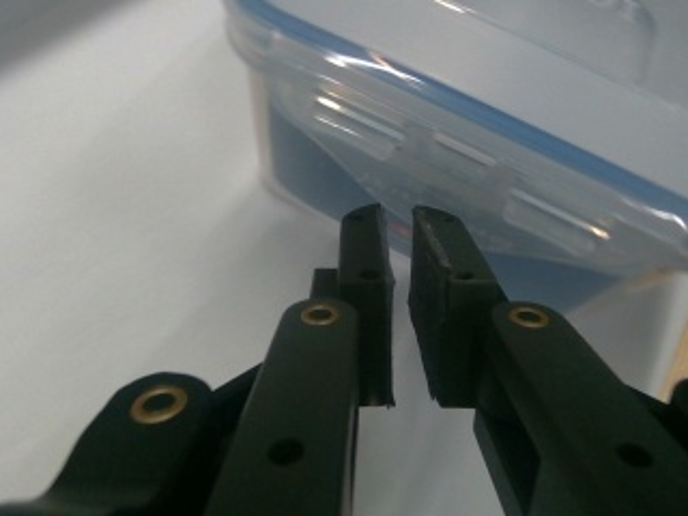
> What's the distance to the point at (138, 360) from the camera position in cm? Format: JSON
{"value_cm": 12.4}
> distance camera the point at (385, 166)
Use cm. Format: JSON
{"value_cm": 16.1}
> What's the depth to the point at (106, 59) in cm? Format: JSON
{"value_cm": 16.8}
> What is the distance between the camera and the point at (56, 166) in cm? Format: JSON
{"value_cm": 14.7}
